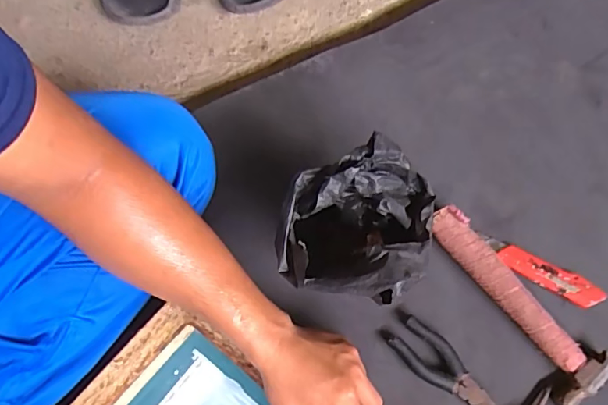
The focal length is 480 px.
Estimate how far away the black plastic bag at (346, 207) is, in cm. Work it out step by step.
Opposite edges: (380, 132), (380, 305)
Real size ~ 18.0 cm
Size in pixels = 305 - 132 = 173 px
Depth = focal length * real size / size in pixels = 480 * 18.0 / 173 = 49.9 cm
